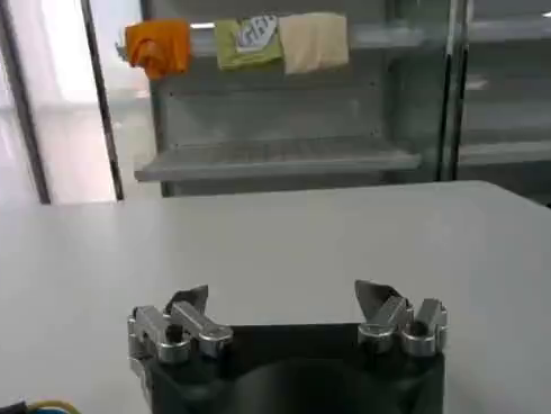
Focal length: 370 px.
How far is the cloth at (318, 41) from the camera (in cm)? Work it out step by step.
Actual span ≈ 18.8 cm
Opposite edges: (282, 45), (347, 38)
Span in pixels = √((347 − 282)² + (45 − 38)²) = 65 px
Depth = focal length × actual span ÷ span in pixels = 370 × 18.8 ÷ 65 = 107.0 cm
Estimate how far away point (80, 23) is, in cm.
156.3
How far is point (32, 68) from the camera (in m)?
1.626
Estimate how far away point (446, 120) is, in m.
1.030
